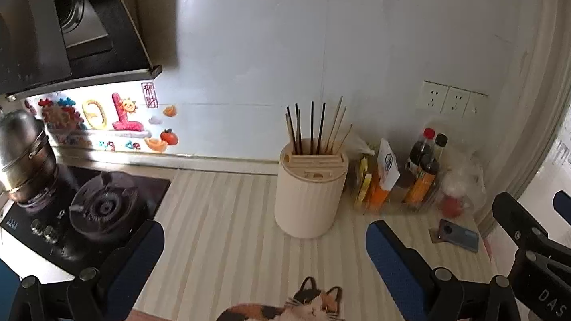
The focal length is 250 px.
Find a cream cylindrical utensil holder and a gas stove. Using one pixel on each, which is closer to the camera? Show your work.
Cream cylindrical utensil holder: at (309, 180), depth ≈ 44.3 cm
Gas stove: at (91, 211), depth ≈ 57.1 cm
Comparison: 44.3 < 57.1
Answer: cream cylindrical utensil holder
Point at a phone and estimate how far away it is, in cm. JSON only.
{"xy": [452, 233], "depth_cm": 51.5}
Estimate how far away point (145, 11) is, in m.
0.46
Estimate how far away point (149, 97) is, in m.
0.62
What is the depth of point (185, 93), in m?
0.60
